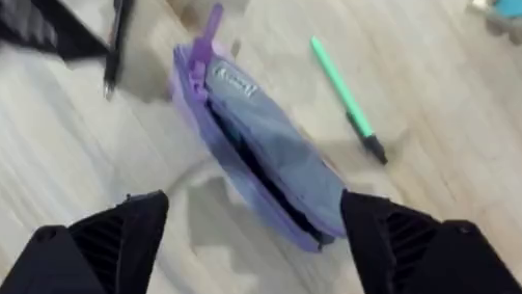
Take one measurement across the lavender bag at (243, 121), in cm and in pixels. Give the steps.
True span ≈ 20.1 cm
Endpoints: (192, 47), (327, 243)
Span in pixels = √((327 - 192)² + (243 - 47)²) = 238 px
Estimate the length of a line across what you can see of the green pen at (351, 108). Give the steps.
True span ≈ 14.4 cm
Endpoints: (311, 38), (383, 163)
Span in pixels = √((383 - 311)² + (163 - 38)²) = 144 px
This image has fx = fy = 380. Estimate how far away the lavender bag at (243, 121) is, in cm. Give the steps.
Depth = focal length · true span / span in pixels = 380 · 20.1 / 238 = 32.1 cm
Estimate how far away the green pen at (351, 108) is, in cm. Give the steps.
Depth = focal length · true span / span in pixels = 380 · 14.4 / 144 = 38.0 cm
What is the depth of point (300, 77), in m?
0.382
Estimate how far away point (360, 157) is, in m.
0.388
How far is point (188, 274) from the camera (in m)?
0.400
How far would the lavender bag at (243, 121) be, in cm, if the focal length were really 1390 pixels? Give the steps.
Depth = focal length · true span / span in pixels = 1390 · 20.1 / 238 = 117.4 cm
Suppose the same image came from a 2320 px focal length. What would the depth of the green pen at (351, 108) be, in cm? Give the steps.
Depth = focal length · true span / span in pixels = 2320 · 14.4 / 144 = 232.0 cm
